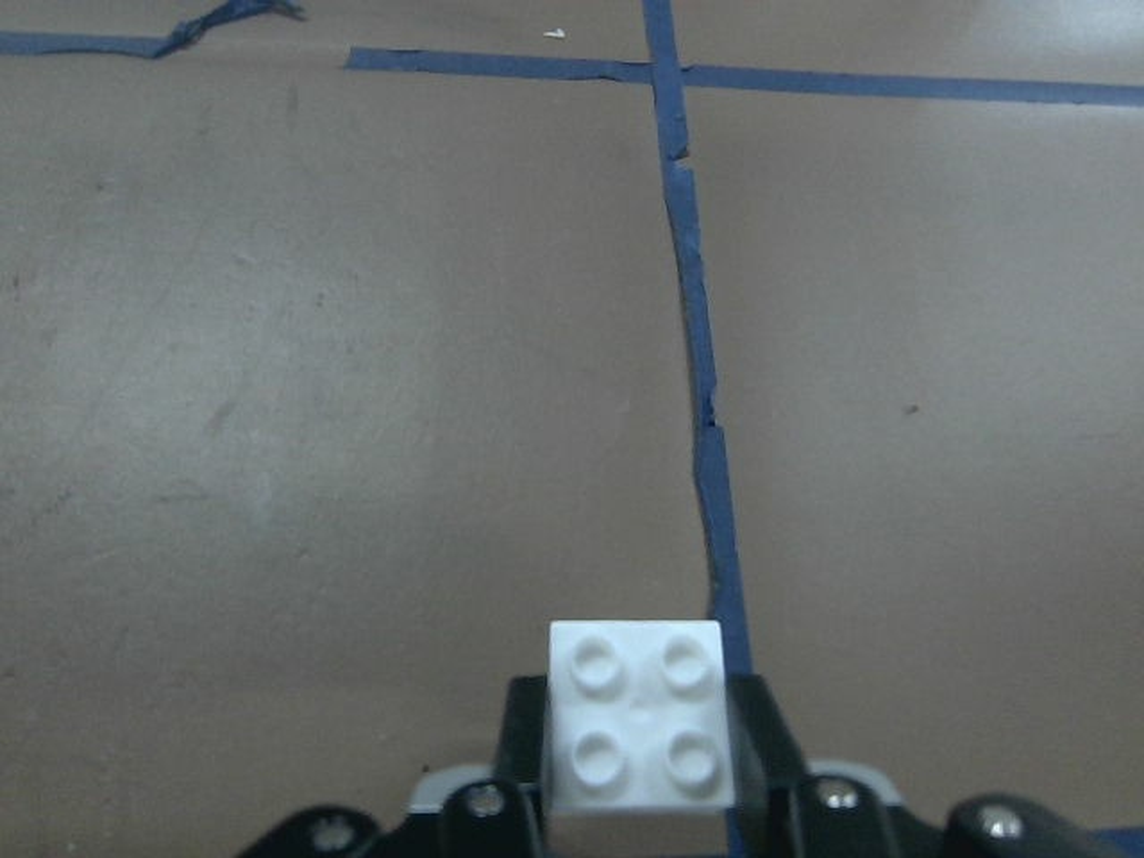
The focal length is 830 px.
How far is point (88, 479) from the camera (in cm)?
20.2
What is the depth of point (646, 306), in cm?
23.9
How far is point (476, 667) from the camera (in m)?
0.191
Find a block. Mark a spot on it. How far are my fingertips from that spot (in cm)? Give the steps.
Where the fingertips would meet: pixel (636, 728), depth ≈ 16.0 cm
Block: pixel (637, 701), depth ≈ 14.8 cm
Ahead = object depth − fingertip depth = 14.8 − 16.0 = -1.2 cm
Right of the fingertips ≈ -0.1 cm
Down from the fingertips ≈ -0.9 cm
Straight-line distance = √(ahead² + right² + down²) = √((-1.2)² + (-0.1)² + (-0.9)²) = 1.5 cm
